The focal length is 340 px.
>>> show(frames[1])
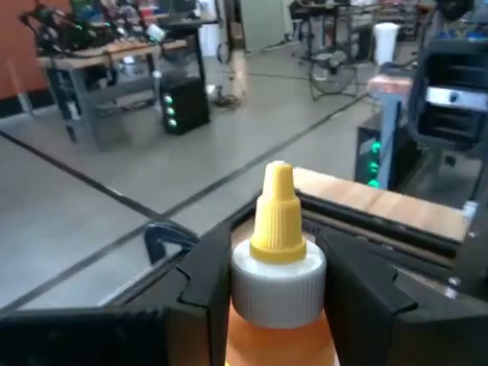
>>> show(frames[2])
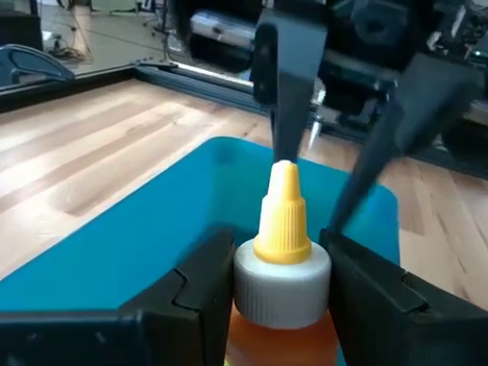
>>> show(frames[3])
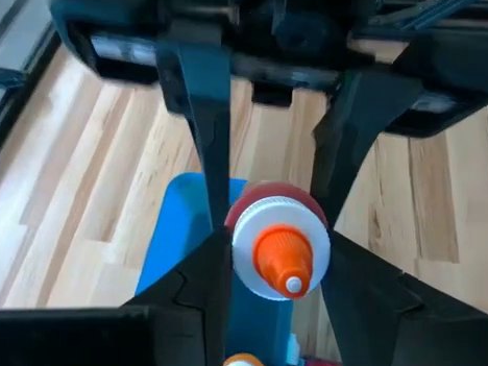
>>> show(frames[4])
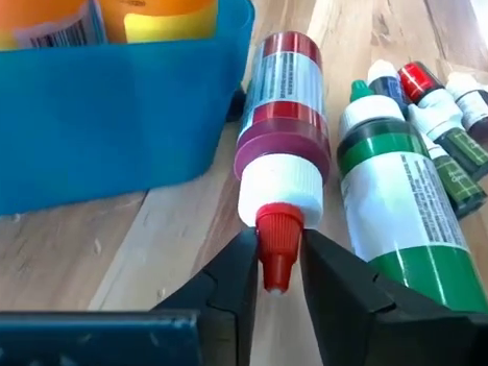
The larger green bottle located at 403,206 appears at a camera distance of 115 mm.
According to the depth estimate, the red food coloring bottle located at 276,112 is 114 mm from the camera.
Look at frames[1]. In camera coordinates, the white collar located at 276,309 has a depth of 94 mm.
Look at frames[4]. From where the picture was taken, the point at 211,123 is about 125 mm away.
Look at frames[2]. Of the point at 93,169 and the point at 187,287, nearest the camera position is the point at 187,287.
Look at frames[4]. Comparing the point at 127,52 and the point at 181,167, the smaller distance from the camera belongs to the point at 127,52.
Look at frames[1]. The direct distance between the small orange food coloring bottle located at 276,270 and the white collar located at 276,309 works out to 11 mm.
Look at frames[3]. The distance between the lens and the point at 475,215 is 349 mm.
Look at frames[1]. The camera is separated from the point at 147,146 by 3222 mm.
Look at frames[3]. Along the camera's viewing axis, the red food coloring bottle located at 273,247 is 91 mm out.
